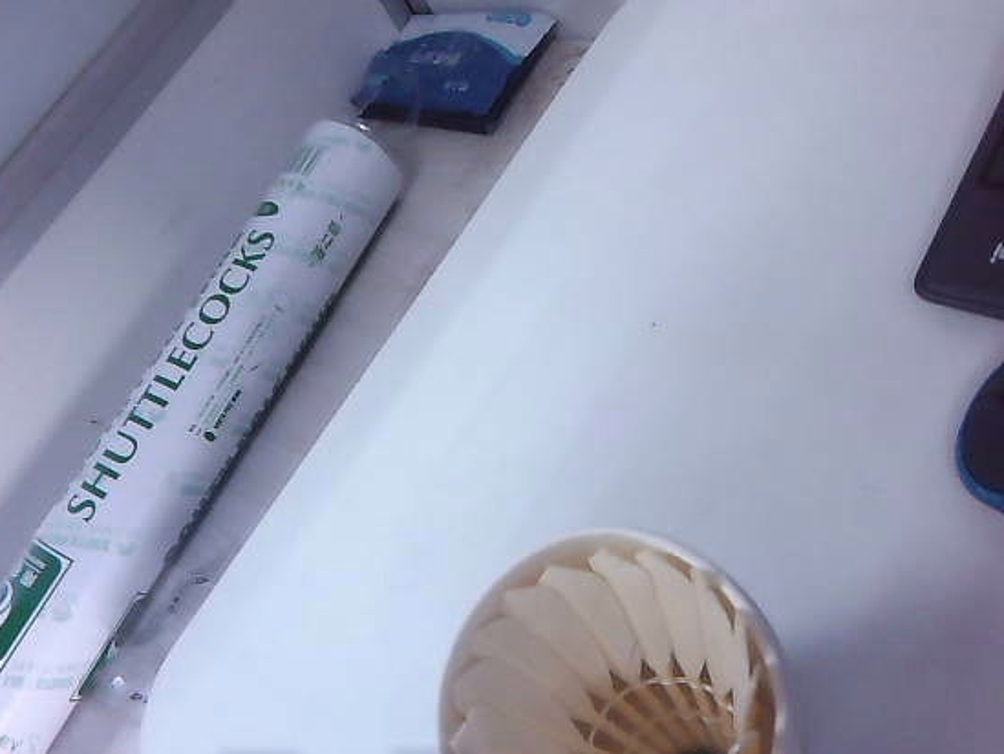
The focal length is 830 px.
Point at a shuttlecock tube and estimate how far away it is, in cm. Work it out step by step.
Location: (2, 700)
Edge pixels: (121, 413), (220, 476)
Span in pixels = √((220 - 121)² + (476 - 413)²) = 117 px
Real span ≈ 6.3 cm
Distance from the camera = focal length × real span / span in pixels = 830 × 6.3 / 117 = 44.7 cm
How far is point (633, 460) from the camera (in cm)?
30.0
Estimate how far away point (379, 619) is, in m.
0.32
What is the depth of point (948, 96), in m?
0.31
